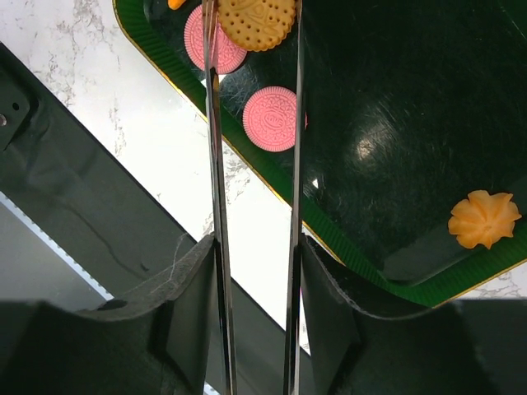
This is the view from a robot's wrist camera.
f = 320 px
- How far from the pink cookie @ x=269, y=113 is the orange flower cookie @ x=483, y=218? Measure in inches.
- Approximately 6.4 inches.
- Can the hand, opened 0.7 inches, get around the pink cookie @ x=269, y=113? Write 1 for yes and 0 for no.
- 0
